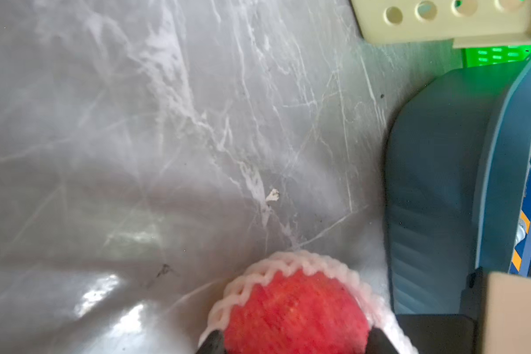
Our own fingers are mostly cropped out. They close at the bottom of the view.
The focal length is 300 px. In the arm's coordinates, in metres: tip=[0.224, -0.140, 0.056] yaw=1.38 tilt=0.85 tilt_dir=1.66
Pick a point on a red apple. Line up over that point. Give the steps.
Red apple: pixel (296, 344)
Where the gripper would land: (298, 345)
Gap right in the image ~ -0.003 m
Gap up in the image ~ 0.004 m
Image right, in the arm's axes = (cos(yaw), sin(yaw)) = (cos(1.38), sin(1.38)) = (0.190, 0.982)
Image up, in the arm's axes = (-sin(yaw), cos(yaw)) = (-0.982, 0.190)
Move = gap right * image right + gap up * image up = -0.003 * (0.190, 0.982) + 0.004 * (-0.982, 0.190) = (-0.004, -0.002) m
Target = tip + move = (0.224, -0.140) + (-0.004, -0.002) = (0.220, -0.142) m
Length of the move = sqrt((-0.004)**2 + (-0.002)**2) = 0.004 m
Lined up to begin with (within 0.02 m)? 0.004 < 0.02, so yes
